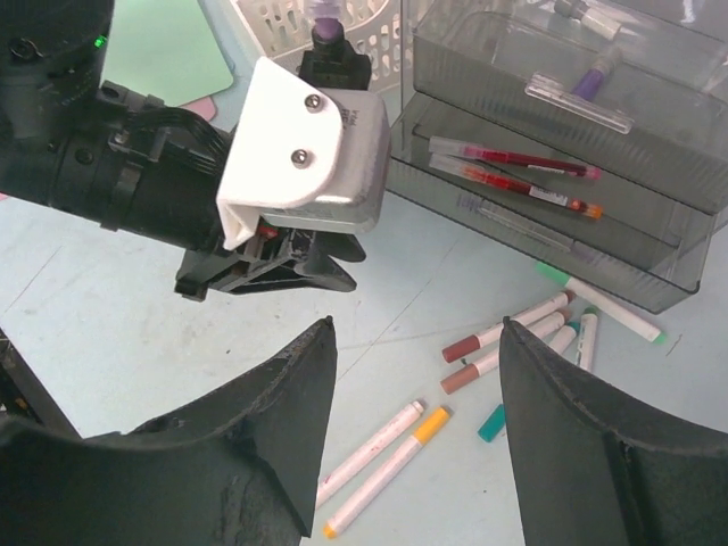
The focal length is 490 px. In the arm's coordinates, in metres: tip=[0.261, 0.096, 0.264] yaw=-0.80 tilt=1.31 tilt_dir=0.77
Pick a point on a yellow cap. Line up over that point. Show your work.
Yellow cap: pixel (437, 420)
Spot straight below the gripper: (407, 425)
Offset right in the picture ≈ 0.023 m
Offset up in the picture ≈ 0.004 m
Picture right, in the arm's axes = (cos(yaw), sin(yaw)) = (cos(-0.80), sin(-0.80)) = (0.697, -0.717)
Picture up, in the arm's axes = (-sin(yaw), cos(yaw)) = (0.717, 0.697)
Move = offset right × picture right + offset up × picture up = 0.023 × (0.697, -0.717) + 0.004 × (0.717, 0.697) = (0.019, -0.014) m
Goal = tip + move = (0.261, 0.096) + (0.019, -0.014) = (0.280, 0.082) m
Distance to move = √(0.019² + (-0.014)²) = 0.024 m
Lined up before moving (within 0.02 m)? 0.024 ≥ 0.02, so no
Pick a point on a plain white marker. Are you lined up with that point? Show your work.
Plain white marker: pixel (332, 482)
Spot straight below the gripper: (407, 425)
Offset right in the picture ≈ -0.054 m
Offset up in the picture ≈ -0.041 m
Picture right, in the arm's axes = (cos(yaw), sin(yaw)) = (cos(-0.80), sin(-0.80)) = (0.697, -0.717)
Picture up, in the arm's axes = (-sin(yaw), cos(yaw)) = (0.717, 0.697)
Move = offset right × picture right + offset up × picture up = -0.054 × (0.697, -0.717) + (-0.041) × (0.717, 0.697) = (-0.067, 0.010) m
Goal = tip + move = (0.261, 0.096) + (-0.067, 0.010) = (0.194, 0.106) m
Distance to move = √((-0.067)² + 0.010²) = 0.068 m
Lined up (within 0.02 m)? 0.068 ≥ 0.02, so no
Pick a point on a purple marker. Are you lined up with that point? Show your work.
Purple marker: pixel (611, 57)
Spot straight below the gripper: (407, 425)
Offset right in the picture ≈ 0.150 m
Offset up in the picture ≈ 0.257 m
Picture right, in the arm's axes = (cos(yaw), sin(yaw)) = (cos(-0.80), sin(-0.80)) = (0.697, -0.717)
Picture up, in the arm's axes = (-sin(yaw), cos(yaw)) = (0.717, 0.697)
Move = offset right × picture right + offset up × picture up = 0.150 × (0.697, -0.717) + 0.257 × (0.717, 0.697) = (0.289, 0.072) m
Goal = tip + move = (0.261, 0.096) + (0.289, 0.072) = (0.550, 0.168) m
Distance to move = √(0.289² + 0.072²) = 0.298 m
Lined up (within 0.02 m)? 0.298 ≥ 0.02, so no
